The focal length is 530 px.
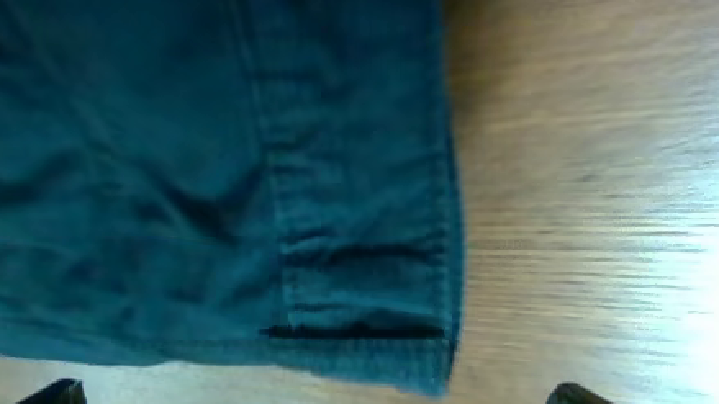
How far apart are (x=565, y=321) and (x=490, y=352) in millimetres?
25

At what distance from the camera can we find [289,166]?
141mm

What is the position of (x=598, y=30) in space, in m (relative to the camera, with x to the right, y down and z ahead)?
(0.048, -0.035, 0.112)

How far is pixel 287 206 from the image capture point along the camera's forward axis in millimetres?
148

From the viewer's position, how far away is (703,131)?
11.6 cm

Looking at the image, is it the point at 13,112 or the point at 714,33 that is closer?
the point at 714,33

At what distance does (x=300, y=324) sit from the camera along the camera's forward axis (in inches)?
6.62

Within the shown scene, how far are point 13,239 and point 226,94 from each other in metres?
0.122

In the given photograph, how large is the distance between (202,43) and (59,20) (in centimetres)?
4.5

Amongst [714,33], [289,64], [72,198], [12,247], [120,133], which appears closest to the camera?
[714,33]

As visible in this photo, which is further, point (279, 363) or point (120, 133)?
point (279, 363)

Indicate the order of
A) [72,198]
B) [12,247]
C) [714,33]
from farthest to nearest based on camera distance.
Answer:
1. [12,247]
2. [72,198]
3. [714,33]

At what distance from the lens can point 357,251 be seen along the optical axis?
0.492 feet

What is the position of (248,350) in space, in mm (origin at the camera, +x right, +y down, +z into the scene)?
(-39, 52, 182)

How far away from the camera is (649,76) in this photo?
0.372 feet

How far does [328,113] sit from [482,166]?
0.040 meters

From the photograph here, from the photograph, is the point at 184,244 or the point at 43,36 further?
the point at 184,244

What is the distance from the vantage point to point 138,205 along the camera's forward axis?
0.547 feet

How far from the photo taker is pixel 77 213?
0.580ft

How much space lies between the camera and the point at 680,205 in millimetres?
124

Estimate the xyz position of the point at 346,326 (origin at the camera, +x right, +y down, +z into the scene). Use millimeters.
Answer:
(-4, 39, 164)

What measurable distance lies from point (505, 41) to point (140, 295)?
0.486ft

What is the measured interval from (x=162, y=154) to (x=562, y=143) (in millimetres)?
107
